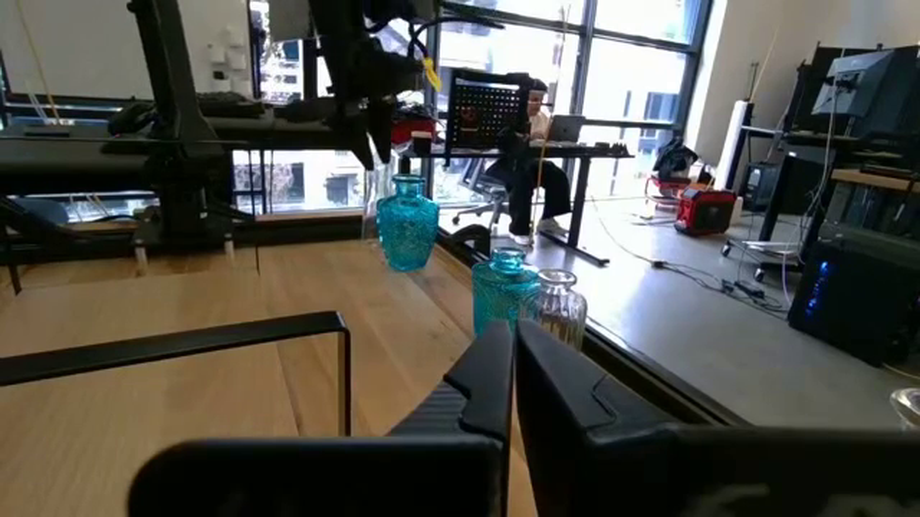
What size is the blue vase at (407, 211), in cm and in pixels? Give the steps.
Physical size ~ 13.5 cm
Edge pixels: (407, 174), (407, 270)
Apparent size = 270 - 174 = 96 px
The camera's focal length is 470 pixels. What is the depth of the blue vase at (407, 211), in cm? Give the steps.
Depth = focal length * physical size / apparent size = 470 * 13.5 / 96 = 66.1 cm
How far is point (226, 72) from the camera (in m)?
2.335
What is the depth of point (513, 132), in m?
2.755
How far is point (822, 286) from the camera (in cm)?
254.7
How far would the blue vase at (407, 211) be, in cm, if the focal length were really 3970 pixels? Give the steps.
Depth = focal length * physical size / apparent size = 3970 * 13.5 / 96 = 558.3 cm
